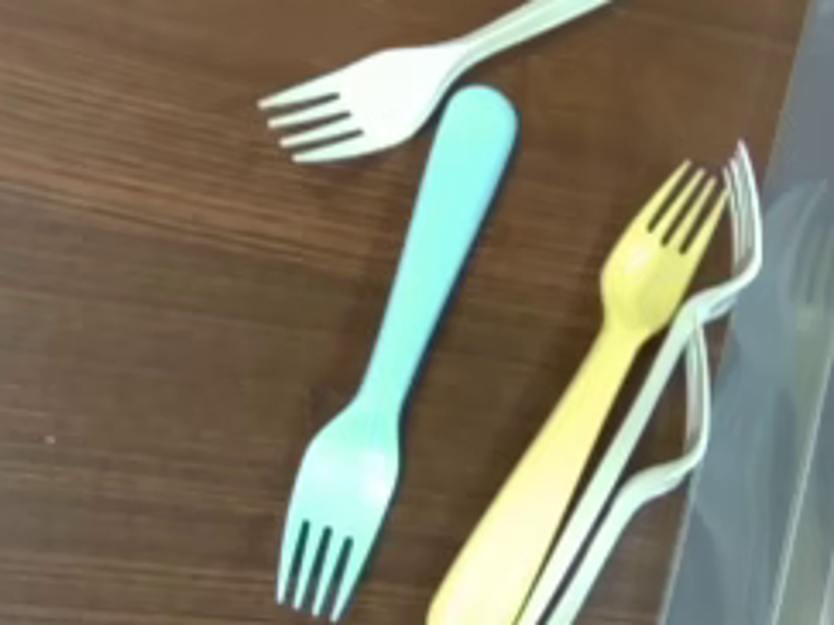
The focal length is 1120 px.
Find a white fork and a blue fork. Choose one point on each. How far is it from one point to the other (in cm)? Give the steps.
White fork: pixel (355, 115), depth ≈ 31.8 cm
Blue fork: pixel (348, 475), depth ≈ 29.3 cm
Offset in the image plane ≈ 10.0 cm
Depth offset = 31.8 - 29.3 = 2.5 cm
Straight-line distance = sqrt(offset in the image plane^2 + depth offset^2) = sqrt(10.0^2 + 2.5^2) = 10.3 cm
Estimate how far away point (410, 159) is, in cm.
32.1
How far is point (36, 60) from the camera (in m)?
0.30
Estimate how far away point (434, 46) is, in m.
0.33
